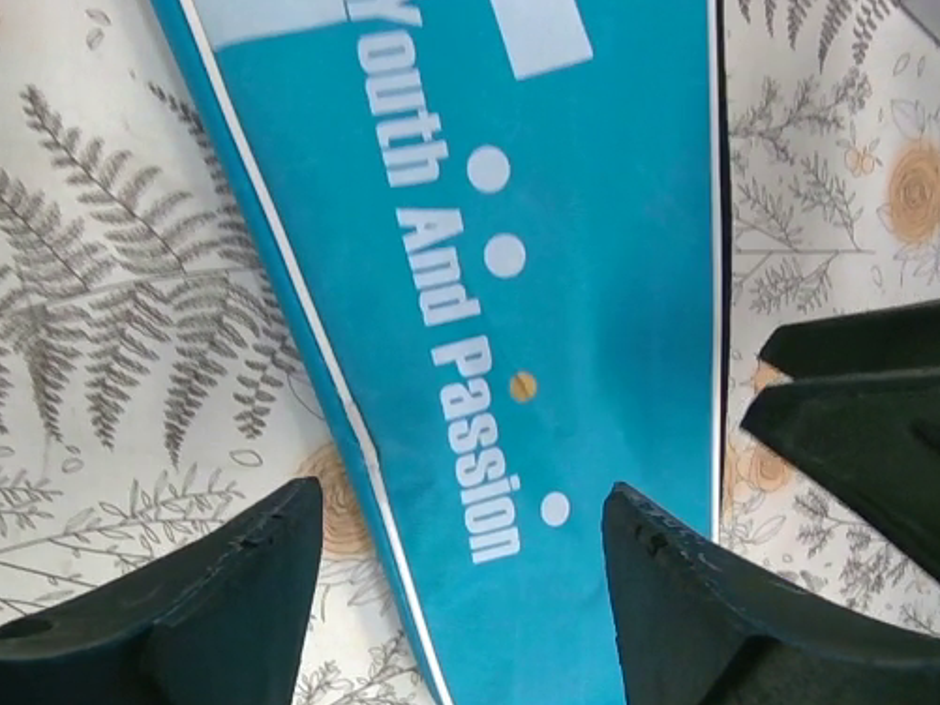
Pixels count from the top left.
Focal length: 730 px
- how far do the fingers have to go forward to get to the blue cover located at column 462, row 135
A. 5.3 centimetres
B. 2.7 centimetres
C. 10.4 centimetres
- C. 10.4 centimetres
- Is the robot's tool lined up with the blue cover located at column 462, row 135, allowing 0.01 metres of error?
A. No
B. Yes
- A. No
